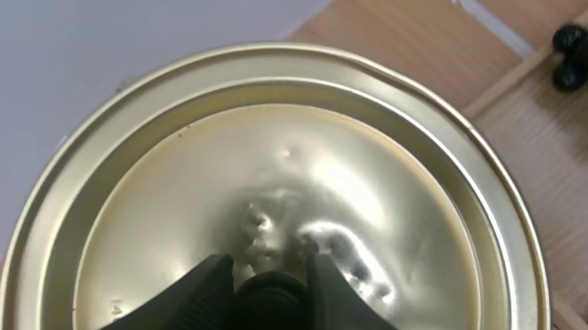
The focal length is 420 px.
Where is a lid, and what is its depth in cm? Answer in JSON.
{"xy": [270, 155], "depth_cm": 14.1}
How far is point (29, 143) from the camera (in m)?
0.34
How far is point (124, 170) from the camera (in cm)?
14.4
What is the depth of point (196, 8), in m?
0.36
